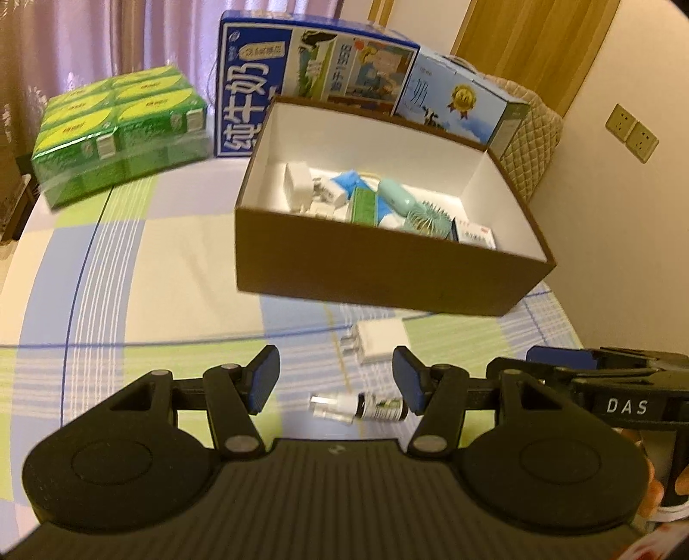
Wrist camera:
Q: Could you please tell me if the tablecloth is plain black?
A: No, it isn't.
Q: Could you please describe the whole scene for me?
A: An open brown box with a white interior sits on a table with a plaid cloth in blue, green and white, holding a mix of small white, green, blue and teal items. Behind it are blue cartons and a plastic-wrapped pack of green packages, with a curtain and a wall further back. In the foreground, black gripper parts are visible, and a small bottle-like item and a white block-shaped item lie on the cloth.
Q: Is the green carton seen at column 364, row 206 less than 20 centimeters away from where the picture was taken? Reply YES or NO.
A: NO.
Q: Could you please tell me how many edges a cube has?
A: A cube has 12 edges.
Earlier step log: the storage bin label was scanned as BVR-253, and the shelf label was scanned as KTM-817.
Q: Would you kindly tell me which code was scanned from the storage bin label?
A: BVR-253
